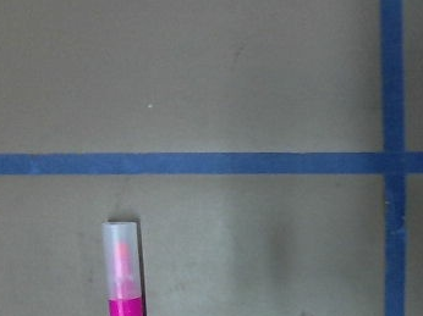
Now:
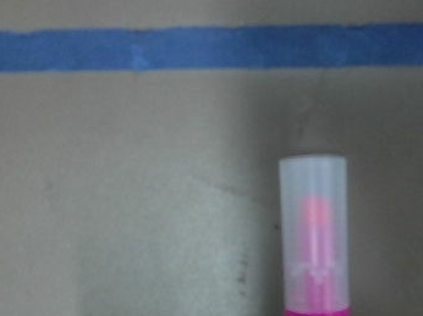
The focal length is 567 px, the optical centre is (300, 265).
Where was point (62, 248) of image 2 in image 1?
[0, 262]
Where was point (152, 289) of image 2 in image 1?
[45, 284]
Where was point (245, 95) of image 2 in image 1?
[88, 187]
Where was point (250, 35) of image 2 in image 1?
[89, 157]
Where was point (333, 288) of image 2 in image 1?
[130, 286]
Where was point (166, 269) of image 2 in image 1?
[52, 274]
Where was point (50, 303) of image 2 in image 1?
out of view
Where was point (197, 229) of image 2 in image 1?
[67, 254]
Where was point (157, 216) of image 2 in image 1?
[46, 247]
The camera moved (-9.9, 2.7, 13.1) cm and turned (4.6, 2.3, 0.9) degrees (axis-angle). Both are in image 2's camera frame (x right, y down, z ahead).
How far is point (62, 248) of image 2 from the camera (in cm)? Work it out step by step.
Same point in image 1: (0, 262)
Lens distortion: small
Without the rotation = (0, 262) rotated by (-4.6, -2.3, -0.9) degrees = (-30, 313)
Disparity in x = -30 − 62 = -92 px
Pixels from centre = -30 − 300 = -330 px
Depth = (focal length × move right − pixels from centre × move ahead) / disparity = (567 × (-9.9) − (-330) × 13.1) / (-92) = (-5613.3 − (-4323)) / (-92) = -1290.3 / (-92) = 14.0 cm
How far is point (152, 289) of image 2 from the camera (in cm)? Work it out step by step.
Same point in image 1: (45, 284)
Lens distortion: small
Without the rotation = (45, 284) rotated by (-4.6, -2.3, -0.9) degrees = (16, 335)
Disparity in x = 16 − 152 = -136 px
Pixels from centre = 16 − 300 = -284 px
Depth = (focal length × move right − pixels from centre × move ahead) / disparity = (567 × (-9.9) − (-284) × 13.1) / (-136) = (-5613.3 − (-3720.4)) / (-136) = -1892.9 / (-136) = 13.9 cm
